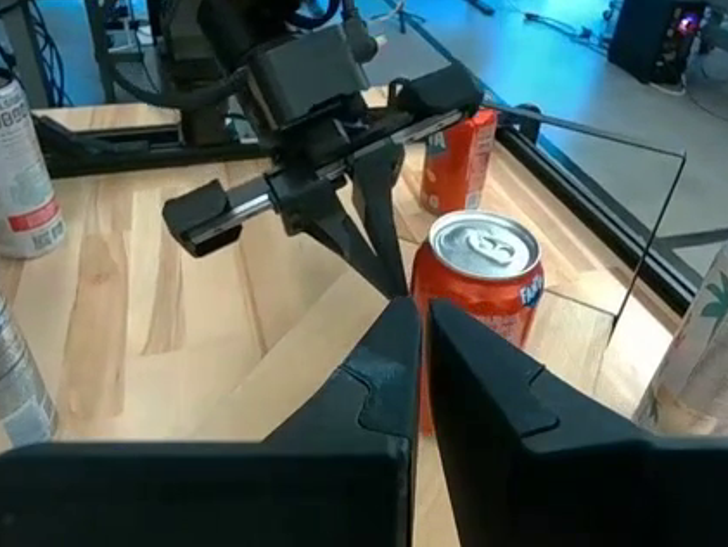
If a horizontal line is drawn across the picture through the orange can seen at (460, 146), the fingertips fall below it.
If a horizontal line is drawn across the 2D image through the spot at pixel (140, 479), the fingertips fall above it.
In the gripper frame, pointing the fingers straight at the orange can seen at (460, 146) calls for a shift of 0.069 metres right and 0.056 metres down.
